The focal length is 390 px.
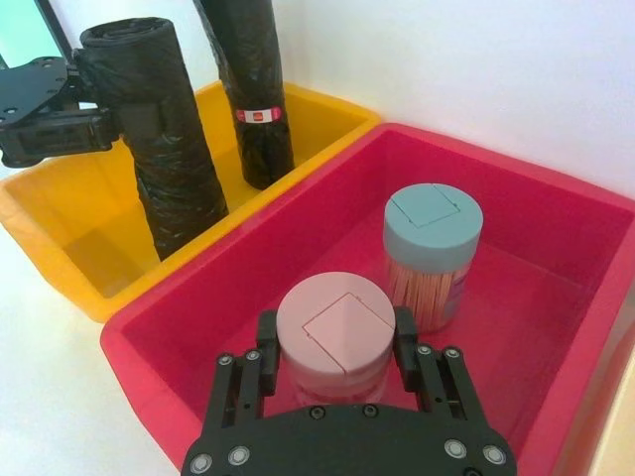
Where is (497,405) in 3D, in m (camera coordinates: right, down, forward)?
(0.094, 0.088, 0.203)

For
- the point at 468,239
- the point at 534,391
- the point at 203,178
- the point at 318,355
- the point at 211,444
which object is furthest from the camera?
the point at 203,178

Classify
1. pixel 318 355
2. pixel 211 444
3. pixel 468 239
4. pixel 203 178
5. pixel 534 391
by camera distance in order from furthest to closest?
pixel 203 178 > pixel 534 391 > pixel 468 239 > pixel 318 355 > pixel 211 444

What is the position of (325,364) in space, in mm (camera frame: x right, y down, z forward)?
(2, 47, 145)

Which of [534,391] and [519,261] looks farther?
[519,261]

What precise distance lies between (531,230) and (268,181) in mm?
203

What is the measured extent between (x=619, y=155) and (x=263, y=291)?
220 mm

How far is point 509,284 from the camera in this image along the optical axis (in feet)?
0.83

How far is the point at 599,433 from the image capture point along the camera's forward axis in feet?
0.42

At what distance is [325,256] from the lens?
28.4 cm

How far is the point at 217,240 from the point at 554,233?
20.3 cm

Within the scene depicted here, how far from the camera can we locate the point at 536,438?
0.13m

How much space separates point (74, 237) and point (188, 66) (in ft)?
0.78

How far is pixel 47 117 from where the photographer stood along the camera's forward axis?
7.76 inches

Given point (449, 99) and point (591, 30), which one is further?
point (449, 99)

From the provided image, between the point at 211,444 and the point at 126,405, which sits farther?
the point at 126,405

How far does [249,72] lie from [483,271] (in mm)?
210

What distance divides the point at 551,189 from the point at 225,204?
0.687 ft

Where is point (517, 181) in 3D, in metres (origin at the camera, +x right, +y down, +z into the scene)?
(0.122, -0.035, 0.238)

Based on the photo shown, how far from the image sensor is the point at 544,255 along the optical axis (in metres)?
0.25

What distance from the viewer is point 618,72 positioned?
0.636ft

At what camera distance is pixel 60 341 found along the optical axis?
258mm

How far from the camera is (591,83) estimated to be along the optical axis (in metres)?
0.20
